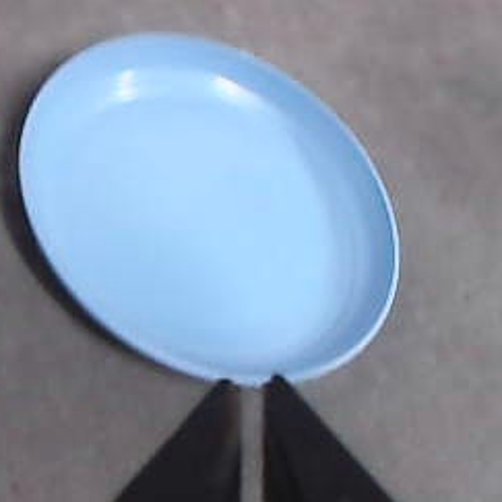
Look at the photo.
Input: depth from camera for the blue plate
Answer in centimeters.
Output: 47.4 centimetres.
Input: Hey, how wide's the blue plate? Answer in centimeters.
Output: 19.7 centimetres.
